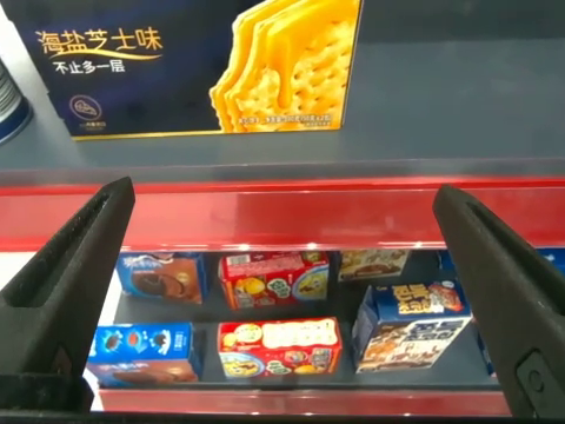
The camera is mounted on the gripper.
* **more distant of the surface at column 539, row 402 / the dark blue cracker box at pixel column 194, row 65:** The dark blue cracker box at pixel column 194, row 65
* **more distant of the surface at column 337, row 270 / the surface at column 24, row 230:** The surface at column 337, row 270
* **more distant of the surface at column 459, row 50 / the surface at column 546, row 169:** The surface at column 459, row 50
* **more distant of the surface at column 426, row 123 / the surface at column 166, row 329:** The surface at column 166, row 329
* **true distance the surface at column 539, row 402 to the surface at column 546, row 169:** 17.5 centimeters
